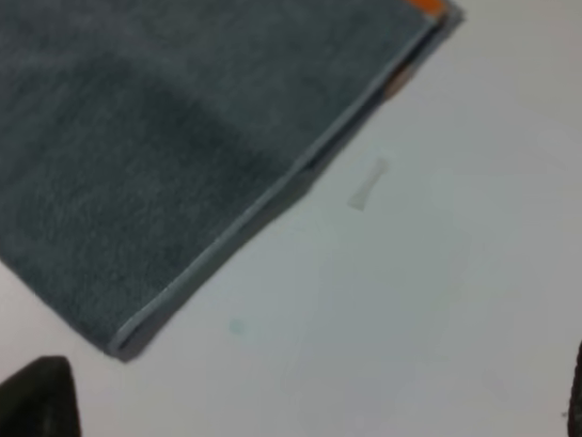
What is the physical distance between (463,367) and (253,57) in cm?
23.5

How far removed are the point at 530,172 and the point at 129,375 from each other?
285mm

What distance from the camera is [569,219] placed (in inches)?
16.75

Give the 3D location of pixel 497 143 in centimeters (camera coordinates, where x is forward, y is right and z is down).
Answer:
(44.0, 14.0, -5.1)

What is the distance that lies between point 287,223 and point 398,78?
0.130 m

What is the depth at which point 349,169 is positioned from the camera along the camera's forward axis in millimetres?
420

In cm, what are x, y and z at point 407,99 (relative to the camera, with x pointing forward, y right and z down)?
(44.4, 8.0, -8.1)

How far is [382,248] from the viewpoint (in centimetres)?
40.3

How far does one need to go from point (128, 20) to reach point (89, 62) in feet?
0.129

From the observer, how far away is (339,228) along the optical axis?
405 mm

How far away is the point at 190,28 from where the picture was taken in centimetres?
43.2

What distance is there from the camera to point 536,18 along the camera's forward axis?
48.3 cm

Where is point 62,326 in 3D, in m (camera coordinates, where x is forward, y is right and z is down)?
(0.367, -0.127, 0.060)

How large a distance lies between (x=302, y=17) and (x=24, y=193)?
0.211 meters

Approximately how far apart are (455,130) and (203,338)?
0.217 metres

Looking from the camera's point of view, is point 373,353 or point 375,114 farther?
point 375,114

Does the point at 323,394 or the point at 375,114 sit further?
the point at 375,114

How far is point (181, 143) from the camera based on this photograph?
40.4cm

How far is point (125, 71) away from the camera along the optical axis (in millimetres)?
416

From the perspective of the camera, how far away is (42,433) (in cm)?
9.4
